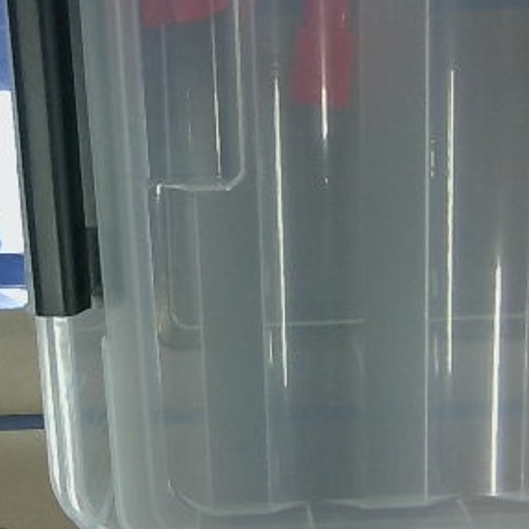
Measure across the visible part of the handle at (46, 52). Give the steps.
Actual size ≈ 2.3 cm
Edge pixels: (11, 55), (79, 50)
Size in pixels = √((79 − 11)² + (55 − 50)²) = 68 px
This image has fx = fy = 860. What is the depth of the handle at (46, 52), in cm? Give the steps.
Distance = focal length × actual size ÷ size in pixels = 860 × 2.3 ÷ 68 = 29.1 cm
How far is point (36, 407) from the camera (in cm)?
50.8
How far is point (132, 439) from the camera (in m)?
0.319
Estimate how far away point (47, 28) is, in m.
0.287
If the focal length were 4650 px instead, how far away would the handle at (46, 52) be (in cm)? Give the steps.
Distance = focal length × actual size ÷ size in pixels = 4650 × 2.3 ÷ 68 = 157.3 cm
